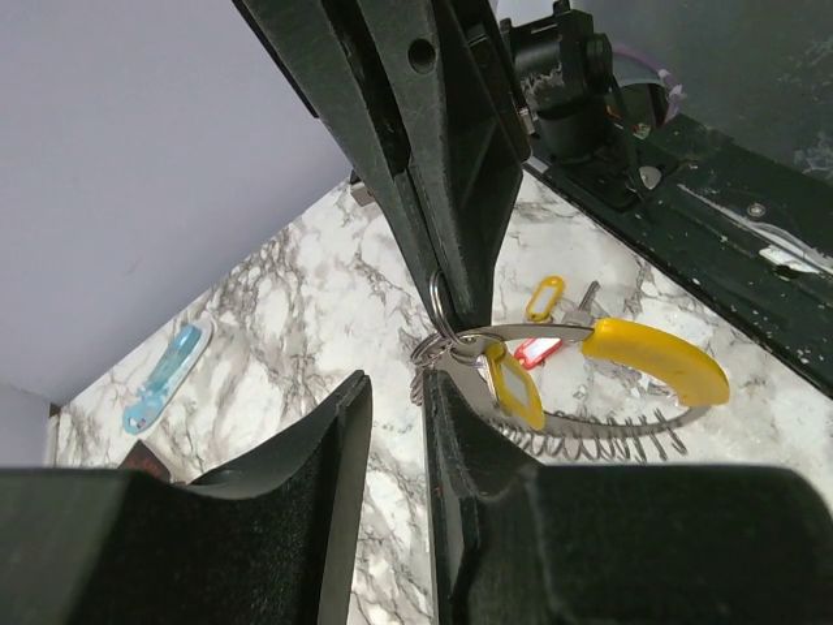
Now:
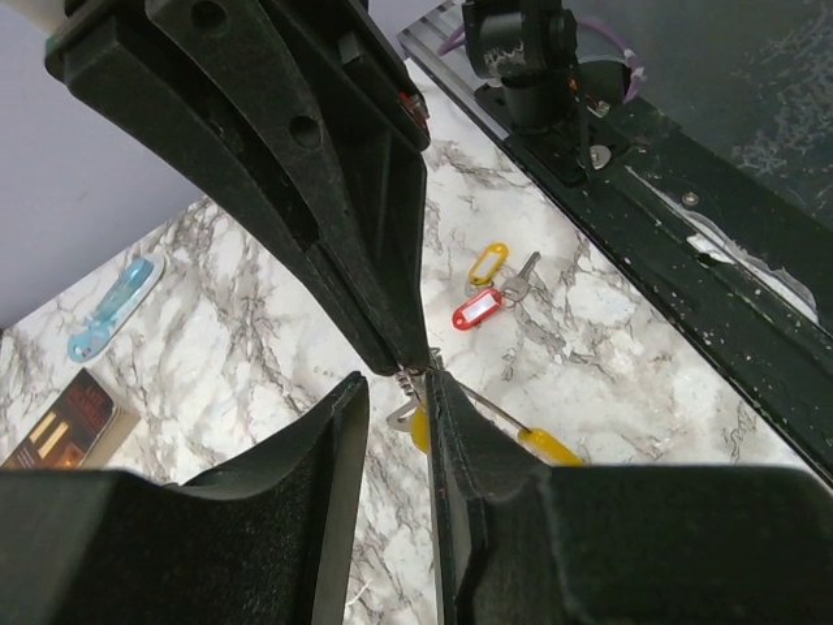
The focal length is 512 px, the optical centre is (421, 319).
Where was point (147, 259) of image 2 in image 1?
[195, 326]
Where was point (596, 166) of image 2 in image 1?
[648, 186]
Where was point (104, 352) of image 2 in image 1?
[158, 421]
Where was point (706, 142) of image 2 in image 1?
[762, 151]
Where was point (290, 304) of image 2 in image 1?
[341, 357]
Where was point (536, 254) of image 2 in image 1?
[595, 284]
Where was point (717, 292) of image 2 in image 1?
[805, 305]
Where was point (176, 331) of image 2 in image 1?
[228, 395]
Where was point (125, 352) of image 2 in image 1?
[179, 420]
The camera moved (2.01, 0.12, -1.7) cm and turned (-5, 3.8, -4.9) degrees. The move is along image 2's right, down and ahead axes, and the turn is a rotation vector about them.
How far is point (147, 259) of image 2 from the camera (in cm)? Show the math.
In image 1: (195, 326)
Lens distortion: small
Without the rotation = (195, 326) rotated by (5, -3.8, 4.9) degrees = (154, 259)
Disparity in x = 154 − 147 = 7 px, too small to triangulate
Depth by eye ≈ 67.7 cm
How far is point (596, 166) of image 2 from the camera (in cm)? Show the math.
In image 1: (648, 186)
Lens distortion: small
Without the rotation = (648, 186) rotated by (5, -3.8, 4.9) degrees = (626, 160)
Disparity in x = 626 − 596 = 30 px
Pixels from centre = 626 − 421 = 205 px
Depth = (focal length × move right − pixels from centre × move ahead) / disparity = (512 × 2.01 − 205 × (-1.7)) / 30 = (1029.12 − (-348.5)) / 30 = 1377.62 / 30 = 45.9 cm
